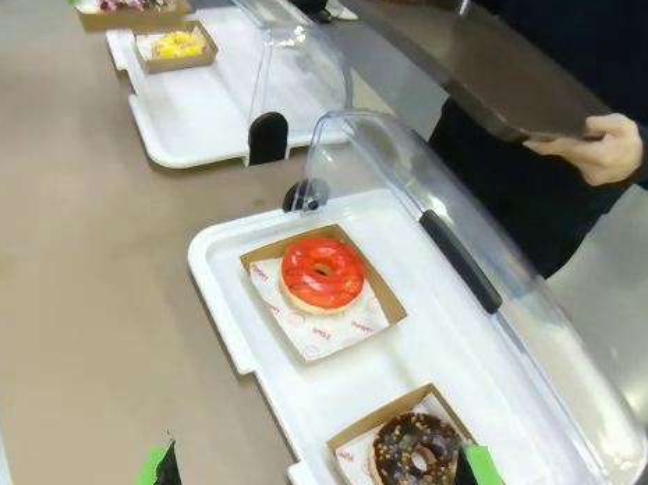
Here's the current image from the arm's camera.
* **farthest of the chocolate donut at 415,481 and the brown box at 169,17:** brown box
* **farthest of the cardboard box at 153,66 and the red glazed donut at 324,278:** cardboard box
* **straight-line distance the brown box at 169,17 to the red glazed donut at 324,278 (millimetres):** 353
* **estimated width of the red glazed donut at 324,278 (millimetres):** 88
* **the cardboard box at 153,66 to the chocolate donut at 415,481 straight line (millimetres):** 719
